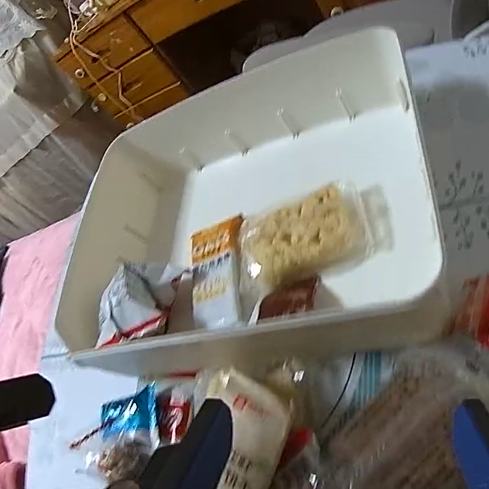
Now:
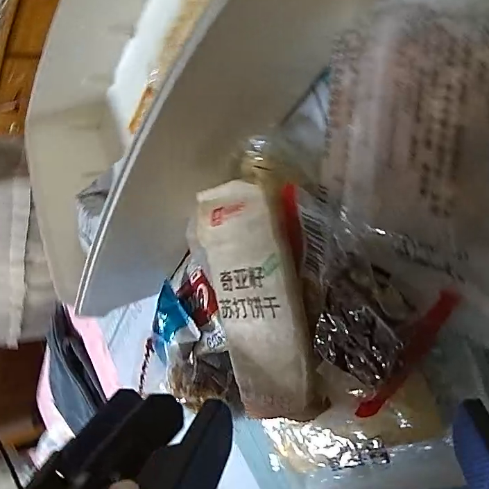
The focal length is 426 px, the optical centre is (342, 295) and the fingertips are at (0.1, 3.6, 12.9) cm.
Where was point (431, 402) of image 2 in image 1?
out of view
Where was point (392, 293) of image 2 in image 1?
out of view
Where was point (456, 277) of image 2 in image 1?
out of view
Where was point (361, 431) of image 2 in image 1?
out of view
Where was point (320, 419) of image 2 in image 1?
out of view
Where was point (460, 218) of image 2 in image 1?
out of view
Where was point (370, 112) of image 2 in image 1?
[393, 442]
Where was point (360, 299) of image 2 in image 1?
out of view
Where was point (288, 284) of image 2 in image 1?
[264, 483]
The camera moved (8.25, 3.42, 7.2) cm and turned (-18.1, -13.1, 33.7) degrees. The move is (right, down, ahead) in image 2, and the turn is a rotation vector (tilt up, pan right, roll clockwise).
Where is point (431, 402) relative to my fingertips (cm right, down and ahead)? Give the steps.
Same point in image 1: out of view, so can't triangulate
Depth by eye ≈ 19.0 cm
Right of the camera ≈ 4.1 cm
Down from the camera ≈ 5.0 cm
From the fingertips = (right, down, depth) − fingertips = (4.1, 5.0, 19.0) − (0.1, 3.6, 12.9) = (4.0, 1.4, 6.1) cm
Between the fingers? no
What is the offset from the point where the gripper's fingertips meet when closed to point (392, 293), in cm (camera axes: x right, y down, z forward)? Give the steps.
Same point in image 1: out of view, so can't triangulate
Depth by eye ≈ 15.3 cm
Right of the camera = (x − centre x) × depth / focal length = (392 − 342) × 15.3 / 426 = 1.8 cm
Down from the camera = (y − centre y) × depth / focal length = (293 − 295) × 15.3 / 426 = -0.1 cm
From the fingertips = (right, down, depth) − fingertips = (1.8, -0.1, 15.3) − (0.1, 3.6, 12.9) = (1.7, -3.7, 2.4) cm
Between the fingers? no
